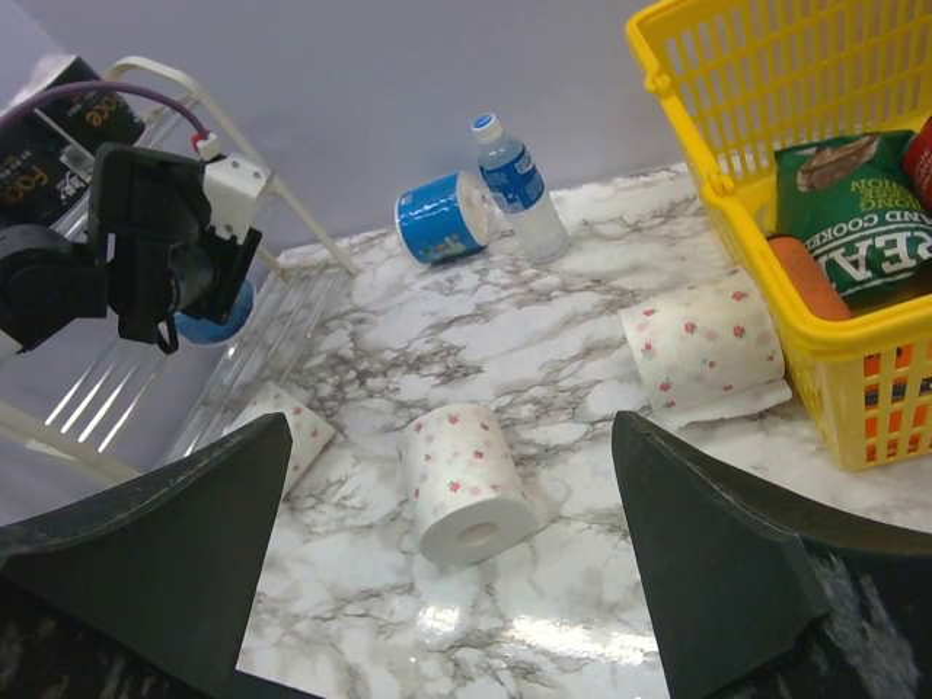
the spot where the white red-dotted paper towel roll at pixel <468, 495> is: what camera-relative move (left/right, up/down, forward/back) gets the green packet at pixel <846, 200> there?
left 0.348 m, down 0.263 m, back 0.027 m

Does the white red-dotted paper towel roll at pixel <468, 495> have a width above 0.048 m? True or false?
true

